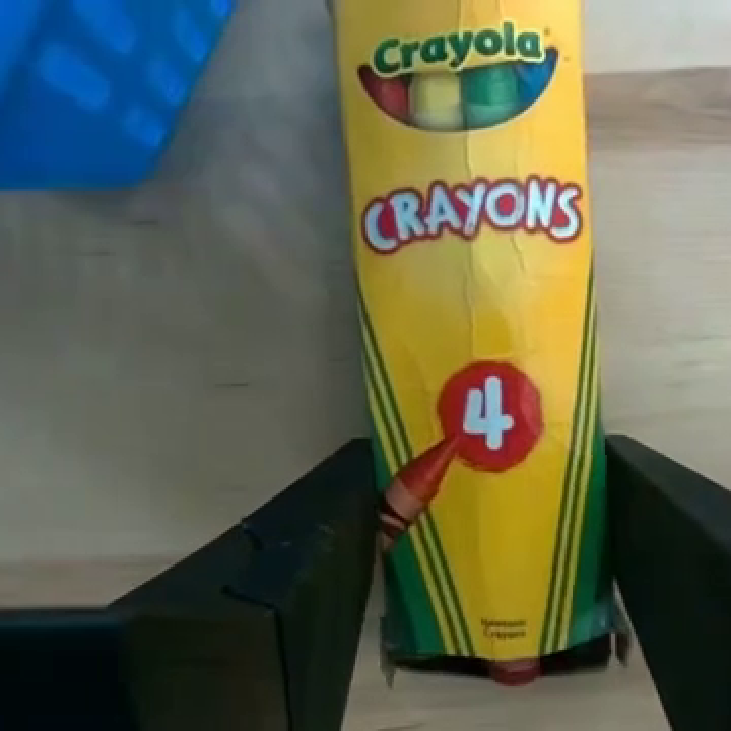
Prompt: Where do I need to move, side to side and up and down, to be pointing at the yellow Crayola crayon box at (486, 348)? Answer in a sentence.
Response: The alignment correction needed for the yellow Crayola crayon box in the gripper frame is 0.5 centimeters left and 2.7 centimeters up.

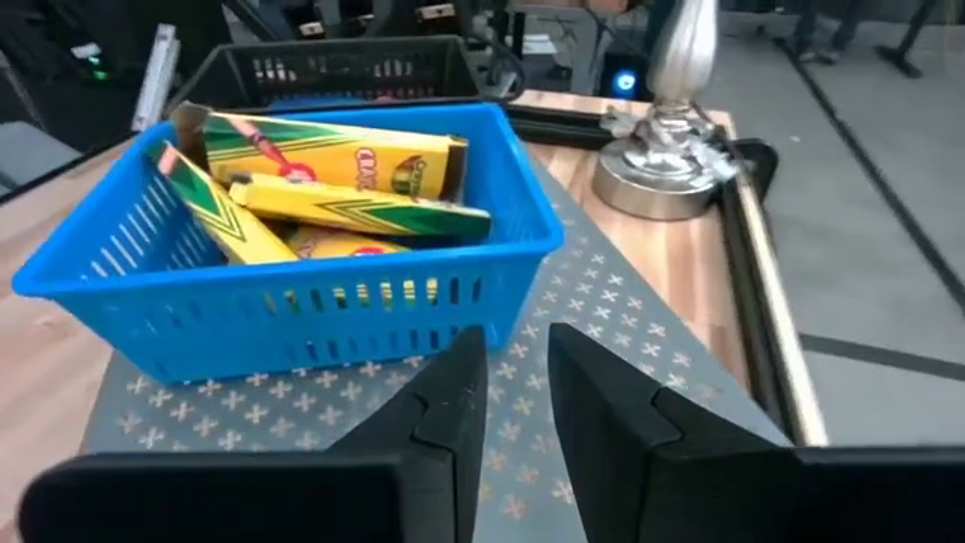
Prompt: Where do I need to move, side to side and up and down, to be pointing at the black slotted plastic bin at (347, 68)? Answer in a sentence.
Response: The alignment correction needed for the black slotted plastic bin at (347, 68) in the gripper frame is 10.0 centimeters left and 6.6 centimeters up.

